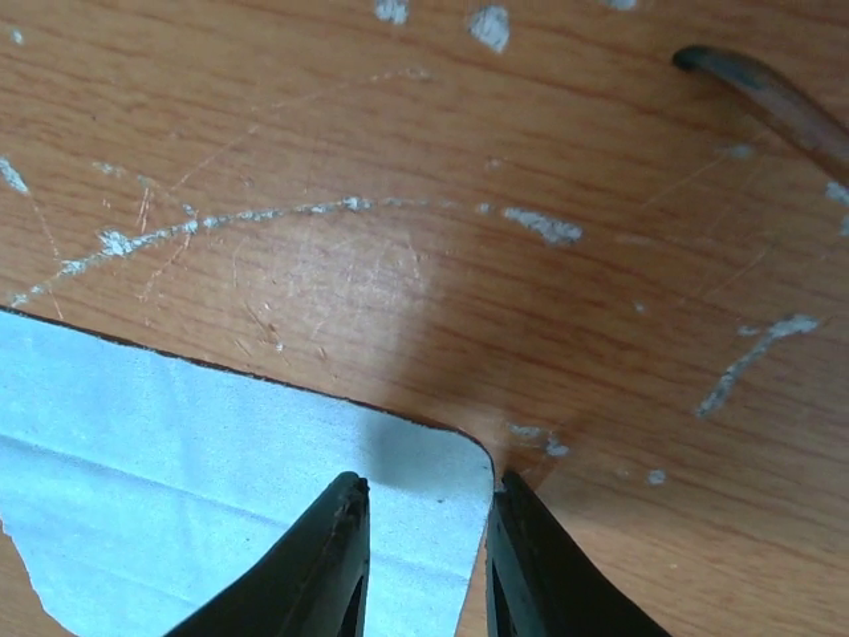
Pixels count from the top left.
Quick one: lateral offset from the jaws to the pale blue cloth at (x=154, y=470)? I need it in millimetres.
About 65 millimetres left.

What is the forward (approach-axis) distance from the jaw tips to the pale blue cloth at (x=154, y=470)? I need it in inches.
Close to 0.8 inches.

